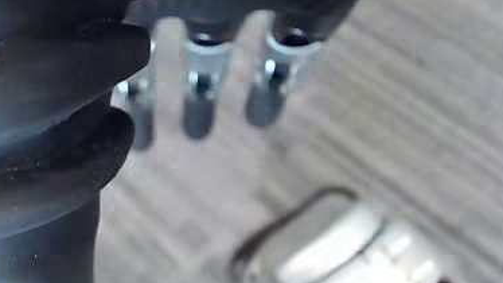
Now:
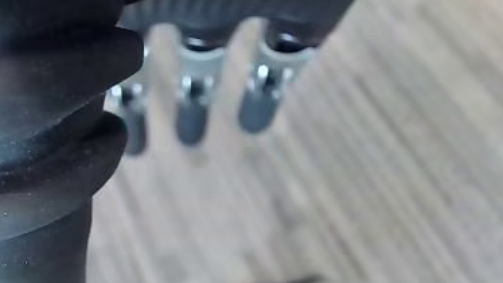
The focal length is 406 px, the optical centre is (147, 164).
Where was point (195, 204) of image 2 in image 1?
[190, 166]
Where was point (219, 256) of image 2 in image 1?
[231, 206]
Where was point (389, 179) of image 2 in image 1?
[363, 70]
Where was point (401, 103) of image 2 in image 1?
out of view
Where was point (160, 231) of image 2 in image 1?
[168, 204]
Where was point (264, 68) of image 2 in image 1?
moved
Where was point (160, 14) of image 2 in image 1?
on the gripper
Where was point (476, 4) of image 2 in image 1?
out of view
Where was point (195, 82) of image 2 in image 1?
moved
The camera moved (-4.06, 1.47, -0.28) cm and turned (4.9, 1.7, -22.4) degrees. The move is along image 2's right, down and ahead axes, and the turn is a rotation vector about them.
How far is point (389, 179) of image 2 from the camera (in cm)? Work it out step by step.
Same point in image 1: (363, 70)
Lens distortion: small
Corrected for the turn = (363, 70) rotated by (-4.9, -1.7, 22.4) degrees = (359, 191)
Disparity in x = 359 - 389 = -30 px
Pixels from centre = 359 - 147 = 212 px
Depth = (focal length × move right - pixels from centre × move ahead) / disparity = (406 × (-4.06) - 212 × (-0.28)) / (-30) = (-1648.36 - (-59.36)) / (-30) = -1589 / (-30) = 53.0 cm
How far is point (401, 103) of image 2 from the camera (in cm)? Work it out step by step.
Same point in image 1: out of view, so can't triangulate
Depth by eye ≈ 55.5 cm
